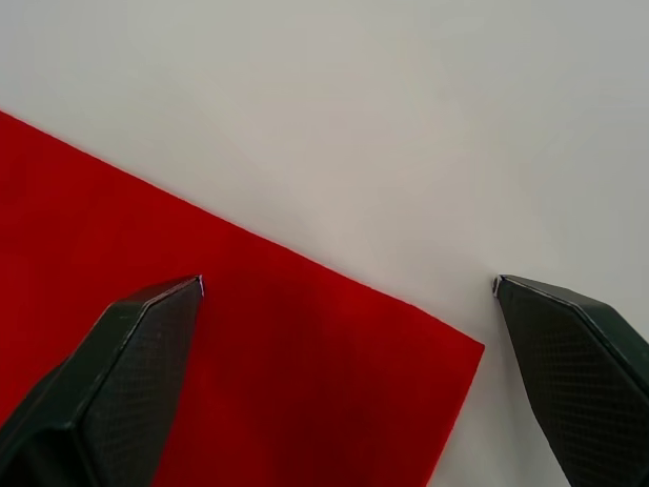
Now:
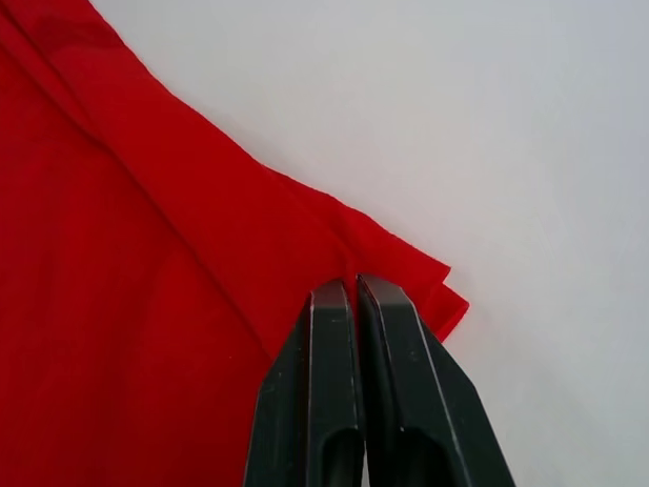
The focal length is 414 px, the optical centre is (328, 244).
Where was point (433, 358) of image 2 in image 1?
on the gripper
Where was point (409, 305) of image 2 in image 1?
on the gripper
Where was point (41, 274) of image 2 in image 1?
out of view
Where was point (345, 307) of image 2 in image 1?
on the gripper
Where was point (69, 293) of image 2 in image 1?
out of view
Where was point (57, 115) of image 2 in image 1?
out of view
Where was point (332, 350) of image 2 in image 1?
on the gripper
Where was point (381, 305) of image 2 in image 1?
on the gripper
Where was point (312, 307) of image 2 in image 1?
on the gripper
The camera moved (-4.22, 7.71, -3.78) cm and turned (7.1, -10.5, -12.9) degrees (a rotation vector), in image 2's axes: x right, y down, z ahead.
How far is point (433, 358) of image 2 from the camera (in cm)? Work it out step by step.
In image 1: it moves with the camera, so can't triangulate
Depth by eye ≈ 6.5 cm
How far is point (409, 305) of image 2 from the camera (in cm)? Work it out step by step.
In image 1: it moves with the camera, so can't triangulate
Depth by eye ≈ 7.5 cm
